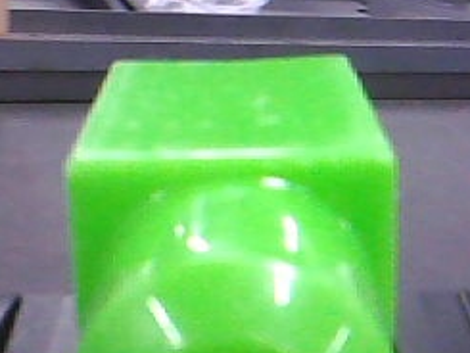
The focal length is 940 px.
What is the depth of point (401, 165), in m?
1.017
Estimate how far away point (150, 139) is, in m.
0.107
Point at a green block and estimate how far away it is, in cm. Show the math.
Position in the image: (233, 185)
Edges: (82, 324), (393, 321)
Size in pixels = sqrt((393 - 82)^2 + (324 - 321)^2) = 311 px
Physical size ≈ 3.1 cm
Distance = focal length * physical size / size in pixels = 940 * 3.1 / 311 = 9.4 cm
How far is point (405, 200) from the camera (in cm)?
93.2
